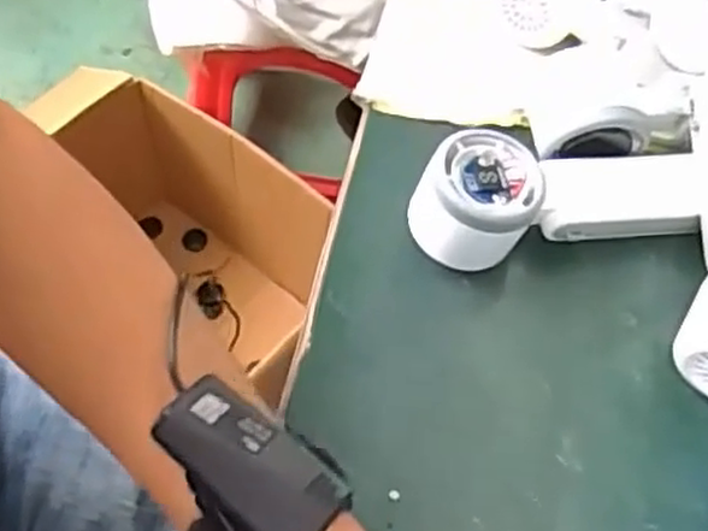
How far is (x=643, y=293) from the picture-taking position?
0.461 m

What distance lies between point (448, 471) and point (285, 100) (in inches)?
43.38

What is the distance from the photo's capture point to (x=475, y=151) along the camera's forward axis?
1.431 feet

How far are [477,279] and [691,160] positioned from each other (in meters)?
0.135

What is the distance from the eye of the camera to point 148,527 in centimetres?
51.3

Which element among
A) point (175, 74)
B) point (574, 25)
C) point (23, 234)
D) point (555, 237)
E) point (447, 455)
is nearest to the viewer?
point (23, 234)

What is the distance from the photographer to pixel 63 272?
1.106 ft

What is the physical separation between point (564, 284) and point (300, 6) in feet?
1.446

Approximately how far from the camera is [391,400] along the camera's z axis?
0.426 metres

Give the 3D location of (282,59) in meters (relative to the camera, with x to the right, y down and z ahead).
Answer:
(-0.085, -0.243, 0.978)

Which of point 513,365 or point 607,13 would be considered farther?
point 607,13

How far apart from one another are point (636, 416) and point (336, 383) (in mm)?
146

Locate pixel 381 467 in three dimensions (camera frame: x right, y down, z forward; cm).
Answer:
(1.2, 9.5, 40.9)

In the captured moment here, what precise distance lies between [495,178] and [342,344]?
11.5cm

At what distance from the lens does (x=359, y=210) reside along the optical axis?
1.553 feet

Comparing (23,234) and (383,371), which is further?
(383,371)

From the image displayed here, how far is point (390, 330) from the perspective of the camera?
0.442 metres

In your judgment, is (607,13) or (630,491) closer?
(630,491)

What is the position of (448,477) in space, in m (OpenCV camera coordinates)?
(0.043, 0.098, 0.407)

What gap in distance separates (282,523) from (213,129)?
2.617 ft

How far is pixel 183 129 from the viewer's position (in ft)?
3.429

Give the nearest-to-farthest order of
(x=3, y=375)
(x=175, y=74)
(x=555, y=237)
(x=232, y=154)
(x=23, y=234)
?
(x=23, y=234), (x=555, y=237), (x=3, y=375), (x=232, y=154), (x=175, y=74)

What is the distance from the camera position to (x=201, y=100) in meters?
1.116
